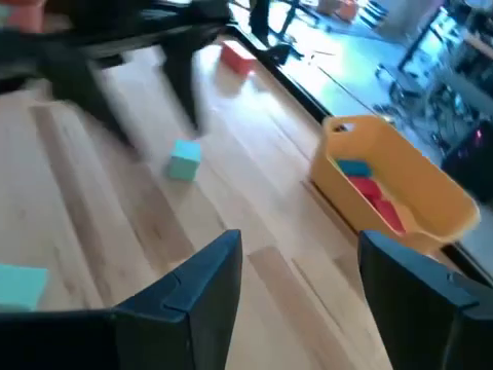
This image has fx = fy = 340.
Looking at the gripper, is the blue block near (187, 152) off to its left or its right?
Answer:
left
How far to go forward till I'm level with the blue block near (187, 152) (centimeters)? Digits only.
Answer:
24.6
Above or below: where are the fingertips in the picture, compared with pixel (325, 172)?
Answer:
below
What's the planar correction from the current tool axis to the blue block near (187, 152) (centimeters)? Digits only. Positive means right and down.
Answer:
(-10.0, 3.5)
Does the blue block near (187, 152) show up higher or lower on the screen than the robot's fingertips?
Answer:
higher
